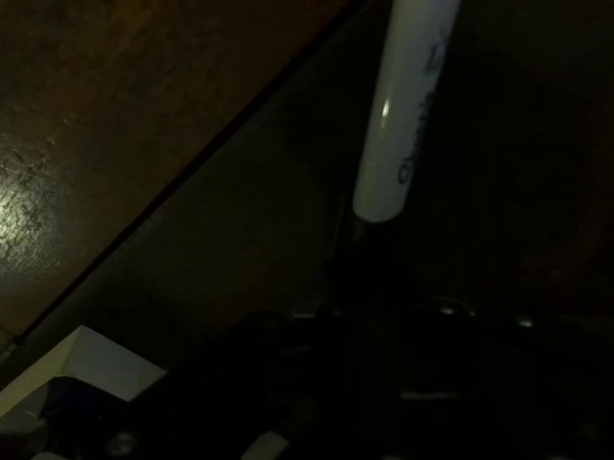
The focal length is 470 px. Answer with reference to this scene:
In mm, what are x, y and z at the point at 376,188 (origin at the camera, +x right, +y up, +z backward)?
(21, 13, -145)

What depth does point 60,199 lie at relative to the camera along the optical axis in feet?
0.597

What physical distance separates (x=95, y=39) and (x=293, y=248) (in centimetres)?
10.0

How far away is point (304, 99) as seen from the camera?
0.147 metres

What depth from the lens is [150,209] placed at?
0.597 feet

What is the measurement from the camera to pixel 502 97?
0.143 m

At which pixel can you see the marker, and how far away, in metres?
(405, 108), 0.128 metres

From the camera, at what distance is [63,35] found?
142 mm

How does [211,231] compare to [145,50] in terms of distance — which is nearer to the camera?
[145,50]

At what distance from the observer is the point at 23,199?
18.4 centimetres

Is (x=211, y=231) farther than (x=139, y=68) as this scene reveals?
Yes

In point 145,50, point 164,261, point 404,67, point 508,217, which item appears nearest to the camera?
point 404,67

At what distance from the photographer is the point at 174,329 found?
0.751ft

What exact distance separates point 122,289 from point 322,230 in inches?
3.93

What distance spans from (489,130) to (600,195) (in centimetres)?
4.8

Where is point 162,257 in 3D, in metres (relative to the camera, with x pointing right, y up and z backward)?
(-0.062, -0.012, -0.197)

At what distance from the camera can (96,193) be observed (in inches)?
7.02

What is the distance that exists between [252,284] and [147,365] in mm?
89
